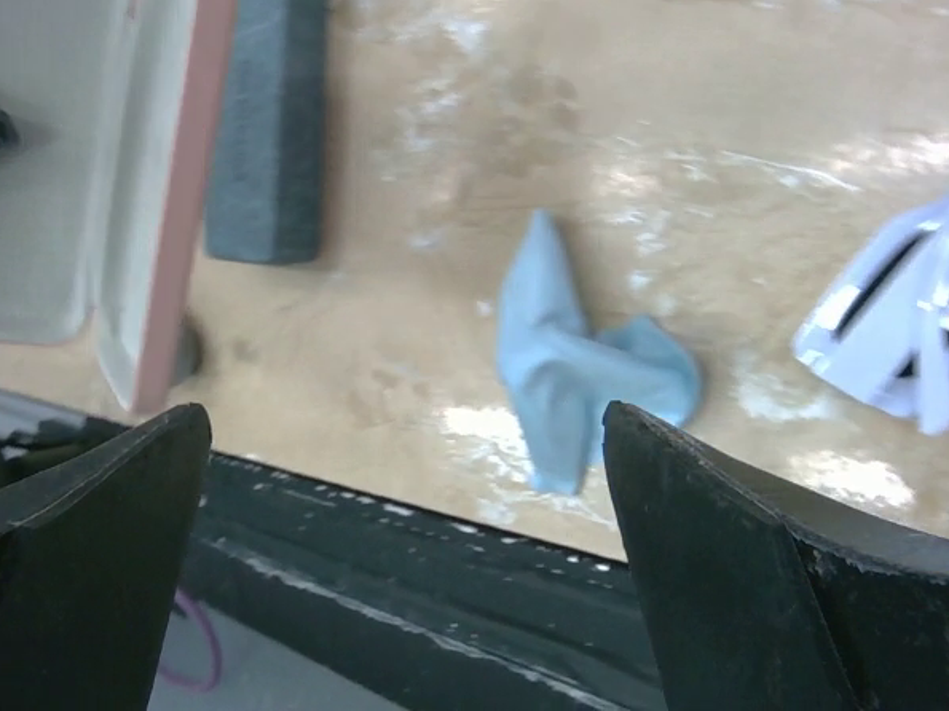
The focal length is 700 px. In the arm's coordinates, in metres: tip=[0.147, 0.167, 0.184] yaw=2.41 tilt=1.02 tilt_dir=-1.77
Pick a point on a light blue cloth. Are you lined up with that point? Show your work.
Light blue cloth: at (570, 369)
Spot straight below the gripper: (670, 404)
Offset right in the image ≈ -0.027 m
Offset up in the image ≈ 0.016 m
Image right, in the arm's axes = (cos(yaw), sin(yaw)) = (cos(2.41), sin(2.41)) = (-0.744, 0.668)
Image up, in the arm's axes = (-sin(yaw), cos(yaw)) = (-0.668, -0.744)
Move = offset right × image right + offset up × image up = -0.027 × (-0.744, 0.668) + 0.016 × (-0.668, -0.744) = (0.009, -0.030) m
Target = tip + move = (0.147, 0.167) + (0.009, -0.030) = (0.156, 0.137) m
Length of the move = √(0.009² + (-0.030)²) = 0.031 m
Lined up (within 0.02 m)? 0.031 ≥ 0.02, so no
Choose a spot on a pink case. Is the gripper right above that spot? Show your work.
Pink case: at (53, 236)
Spot straight below the gripper: (670, 404)
Offset right in the image ≈ -0.195 m
Offset up in the image ≈ 0.069 m
Image right, in the arm's axes = (cos(yaw), sin(yaw)) = (cos(2.41), sin(2.41)) = (-0.744, 0.668)
Image up, in the arm's axes = (-sin(yaw), cos(yaw)) = (-0.668, -0.744)
Move = offset right × image right + offset up × image up = -0.195 × (-0.744, 0.668) + 0.069 × (-0.668, -0.744) = (0.099, -0.182) m
Target = tip + move = (0.147, 0.167) + (0.099, -0.182) = (0.246, -0.015) m
Length of the move = √(0.099² + (-0.182)²) = 0.207 m
Lined up (within 0.02 m)? 0.207 ≥ 0.02, so no
